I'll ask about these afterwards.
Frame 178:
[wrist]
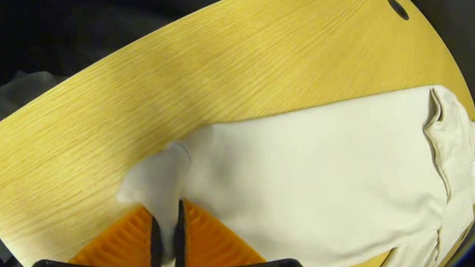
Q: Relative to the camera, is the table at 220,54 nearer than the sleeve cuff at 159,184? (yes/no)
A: No.
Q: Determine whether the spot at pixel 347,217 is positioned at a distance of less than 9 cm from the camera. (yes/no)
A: No.
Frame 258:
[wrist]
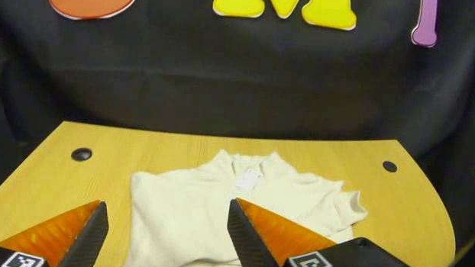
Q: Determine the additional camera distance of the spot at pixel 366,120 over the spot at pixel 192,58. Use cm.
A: 16.4 cm.
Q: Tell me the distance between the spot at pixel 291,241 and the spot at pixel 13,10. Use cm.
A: 79.6 cm.
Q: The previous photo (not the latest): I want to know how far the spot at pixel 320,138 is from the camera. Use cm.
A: 19.4 cm.
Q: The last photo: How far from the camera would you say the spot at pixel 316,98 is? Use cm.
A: 63.9 cm.
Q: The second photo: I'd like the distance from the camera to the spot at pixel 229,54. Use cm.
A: 54.8 cm.
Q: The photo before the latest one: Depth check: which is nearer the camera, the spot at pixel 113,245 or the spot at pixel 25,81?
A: The spot at pixel 113,245.
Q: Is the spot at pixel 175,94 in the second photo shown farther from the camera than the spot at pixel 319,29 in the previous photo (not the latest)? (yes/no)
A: Yes.
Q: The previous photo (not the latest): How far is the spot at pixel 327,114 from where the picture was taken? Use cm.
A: 20.3 cm.
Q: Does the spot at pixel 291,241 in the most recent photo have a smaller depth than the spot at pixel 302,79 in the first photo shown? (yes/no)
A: Yes.
